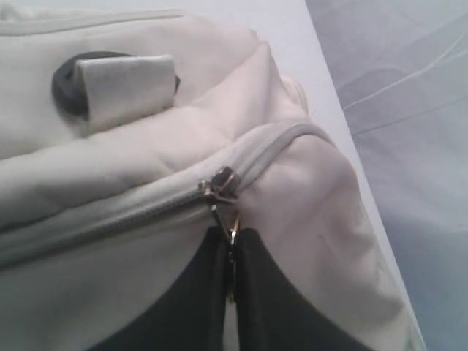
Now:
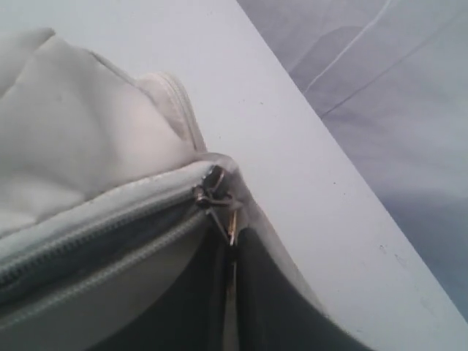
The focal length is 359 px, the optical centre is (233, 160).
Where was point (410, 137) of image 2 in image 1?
[420, 173]
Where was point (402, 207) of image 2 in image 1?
[397, 227]
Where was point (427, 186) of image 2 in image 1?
[422, 216]
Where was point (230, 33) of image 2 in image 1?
[302, 49]
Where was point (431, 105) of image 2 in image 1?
[444, 153]
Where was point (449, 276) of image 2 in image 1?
[418, 292]
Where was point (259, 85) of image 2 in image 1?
[315, 98]
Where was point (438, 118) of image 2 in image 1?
[447, 164]
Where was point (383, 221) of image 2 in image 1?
[381, 234]
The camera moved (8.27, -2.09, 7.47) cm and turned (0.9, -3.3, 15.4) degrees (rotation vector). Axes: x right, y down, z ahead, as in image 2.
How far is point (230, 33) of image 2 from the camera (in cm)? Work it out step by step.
Match in image 1: (302, 49)
Lens distortion: small
With the camera's turn undone = (302, 49) rotated by (-0.9, 3.3, -15.4) degrees = (291, 37)
Shift in x = 291 - 230 = 61 px
Pixels from centre = 291 - 233 = 58 px
Depth = (focal length · move right - pixels from centre · move ahead) / shift = (359 · 8.27 - 58 · 7.47) / 61 = (2968.93 - 433.26) / 61 = 2535.67 / 61 = 41.6 cm
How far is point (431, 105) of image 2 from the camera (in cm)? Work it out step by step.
Match in image 1: (444, 153)
Lens distortion: small
With the camera's turn undone = (444, 153) rotated by (-0.9, 3.3, -15.4) degrees = (463, 98)
Shift in x = 463 - 431 = 32 px
Pixels from centre = 463 - 233 = 230 px
Depth = (focal length · move right - pixels from centre · move ahead) / shift = (359 · 8.27 - 230 · 7.47) / 32 = (2968.93 - 1718.1) / 32 = 1250.83 / 32 = 39.1 cm
